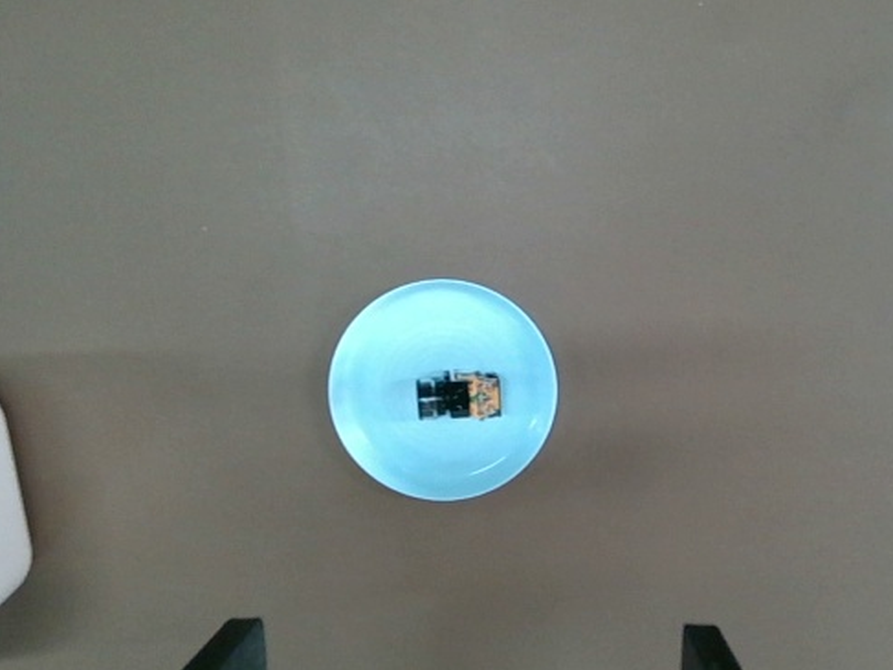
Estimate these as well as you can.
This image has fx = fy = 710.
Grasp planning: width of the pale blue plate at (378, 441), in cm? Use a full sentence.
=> Edge to edge, the pale blue plate at (378, 441) spans 19 cm.
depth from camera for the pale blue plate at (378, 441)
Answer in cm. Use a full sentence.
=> From the viewpoint of this photo, the pale blue plate at (378, 441) is 60 cm away.
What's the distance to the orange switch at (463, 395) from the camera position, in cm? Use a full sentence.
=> In this image, the depth of the orange switch at (463, 395) is roughly 58 cm.
